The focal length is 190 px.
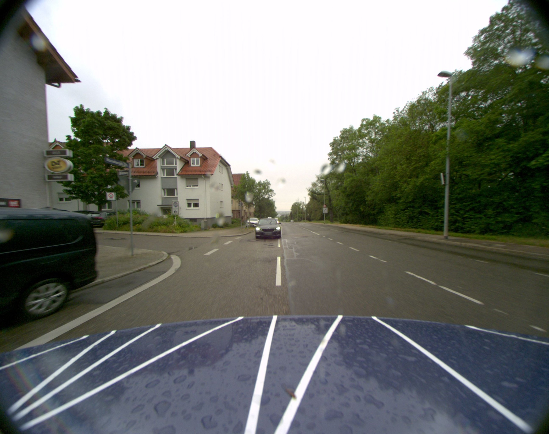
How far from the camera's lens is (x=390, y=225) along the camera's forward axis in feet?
68.5

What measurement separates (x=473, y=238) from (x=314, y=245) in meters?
9.34

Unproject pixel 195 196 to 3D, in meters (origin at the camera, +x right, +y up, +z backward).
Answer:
(-10.25, 2.85, -24.74)

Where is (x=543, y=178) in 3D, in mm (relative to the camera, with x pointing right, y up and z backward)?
(13247, 1995, -9521)

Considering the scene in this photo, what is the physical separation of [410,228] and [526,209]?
6.89m

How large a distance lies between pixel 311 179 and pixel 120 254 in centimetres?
7133

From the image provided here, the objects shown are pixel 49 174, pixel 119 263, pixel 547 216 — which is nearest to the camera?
pixel 119 263

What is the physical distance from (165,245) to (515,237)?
63.0ft

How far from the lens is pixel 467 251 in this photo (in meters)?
7.61

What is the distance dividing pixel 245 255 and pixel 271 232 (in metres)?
5.05

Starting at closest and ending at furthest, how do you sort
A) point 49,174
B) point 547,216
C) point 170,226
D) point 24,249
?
point 24,249 → point 49,174 → point 547,216 → point 170,226

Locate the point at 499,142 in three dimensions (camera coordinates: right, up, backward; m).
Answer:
(12.18, 4.18, -10.48)

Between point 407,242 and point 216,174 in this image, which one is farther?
point 216,174

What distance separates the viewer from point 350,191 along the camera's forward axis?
33.8 meters

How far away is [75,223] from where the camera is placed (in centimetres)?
378

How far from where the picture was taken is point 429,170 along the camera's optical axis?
1563 centimetres

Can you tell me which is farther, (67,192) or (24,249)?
(67,192)

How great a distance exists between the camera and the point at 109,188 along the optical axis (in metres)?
24.9

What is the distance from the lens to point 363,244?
9.36 meters

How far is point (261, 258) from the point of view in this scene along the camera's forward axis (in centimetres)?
791

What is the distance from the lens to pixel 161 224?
1739 cm

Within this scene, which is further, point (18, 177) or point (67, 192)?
point (67, 192)

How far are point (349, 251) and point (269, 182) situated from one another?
115 feet
